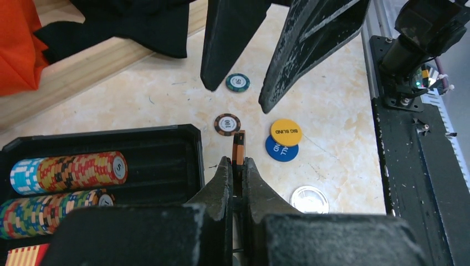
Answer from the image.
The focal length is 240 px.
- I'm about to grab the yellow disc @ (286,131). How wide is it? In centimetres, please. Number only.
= 4.8
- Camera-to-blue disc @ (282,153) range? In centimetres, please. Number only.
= 34.4
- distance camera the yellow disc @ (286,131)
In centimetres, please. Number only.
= 36.0
